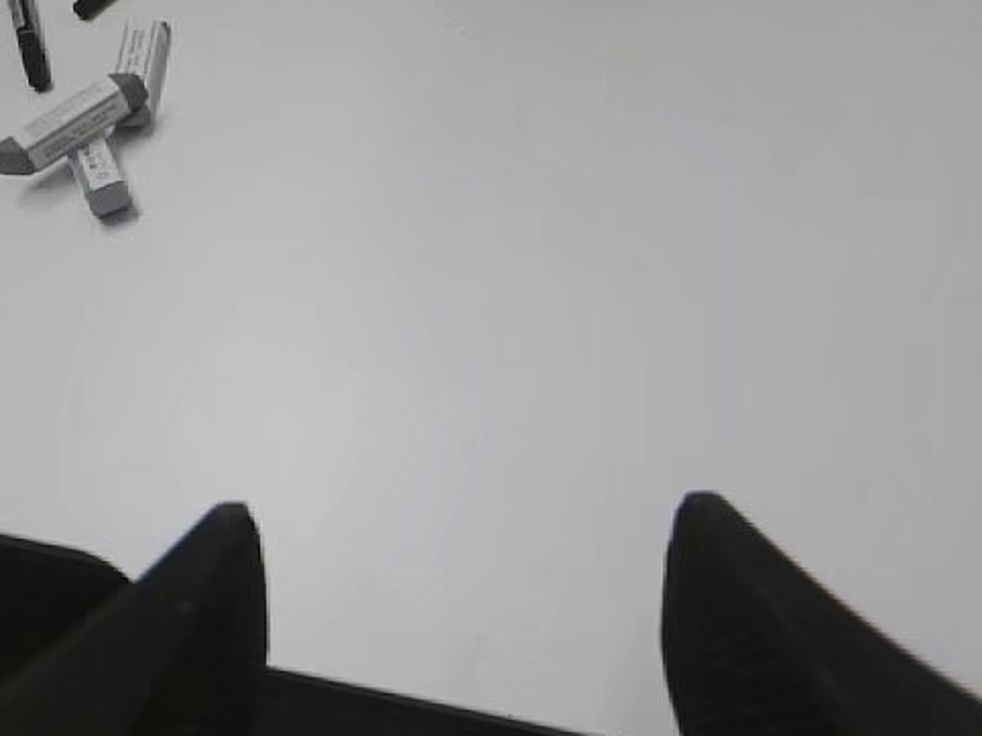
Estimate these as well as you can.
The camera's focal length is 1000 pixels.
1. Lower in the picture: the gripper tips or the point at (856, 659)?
The point at (856, 659)
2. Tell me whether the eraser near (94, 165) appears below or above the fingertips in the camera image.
Above
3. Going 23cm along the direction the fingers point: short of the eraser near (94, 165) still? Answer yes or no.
Yes
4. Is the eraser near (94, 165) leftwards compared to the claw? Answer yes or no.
Yes
